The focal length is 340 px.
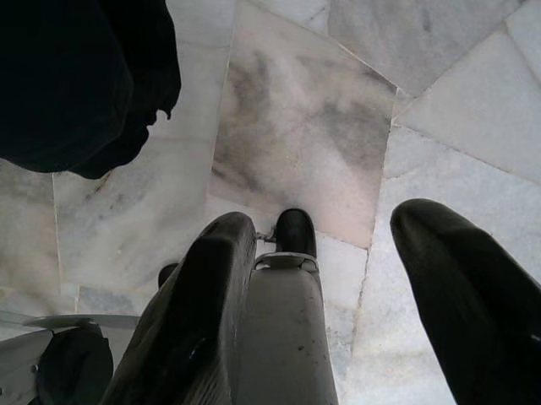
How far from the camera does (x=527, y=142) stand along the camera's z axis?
59.2 centimetres

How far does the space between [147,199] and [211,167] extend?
0.142 metres

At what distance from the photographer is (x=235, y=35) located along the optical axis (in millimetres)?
638

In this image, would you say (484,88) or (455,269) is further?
(484,88)

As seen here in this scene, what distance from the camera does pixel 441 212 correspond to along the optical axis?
88 millimetres

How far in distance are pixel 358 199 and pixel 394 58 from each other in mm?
259

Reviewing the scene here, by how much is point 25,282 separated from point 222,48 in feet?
2.012

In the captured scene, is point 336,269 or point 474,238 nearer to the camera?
point 474,238

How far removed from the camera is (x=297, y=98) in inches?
24.71

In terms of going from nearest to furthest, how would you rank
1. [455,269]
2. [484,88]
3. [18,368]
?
1. [455,269]
2. [18,368]
3. [484,88]

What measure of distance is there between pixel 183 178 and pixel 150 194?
7.3 cm

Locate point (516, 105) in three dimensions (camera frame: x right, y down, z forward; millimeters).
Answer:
(424, -162, 592)

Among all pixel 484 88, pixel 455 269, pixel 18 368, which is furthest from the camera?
pixel 484 88

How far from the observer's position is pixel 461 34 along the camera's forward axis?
598 millimetres

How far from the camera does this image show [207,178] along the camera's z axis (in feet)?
2.129

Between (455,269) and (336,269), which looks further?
(336,269)

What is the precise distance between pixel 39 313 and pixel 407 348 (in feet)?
2.371

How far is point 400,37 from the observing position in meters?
0.607

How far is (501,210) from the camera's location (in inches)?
23.61

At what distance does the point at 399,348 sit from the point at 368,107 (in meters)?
0.442

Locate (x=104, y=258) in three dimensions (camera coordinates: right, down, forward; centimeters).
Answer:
(-33.0, 11.8, 67.3)

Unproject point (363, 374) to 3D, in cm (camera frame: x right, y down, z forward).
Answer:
(16.9, 32.4, 63.0)

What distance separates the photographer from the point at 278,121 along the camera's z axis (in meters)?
0.632
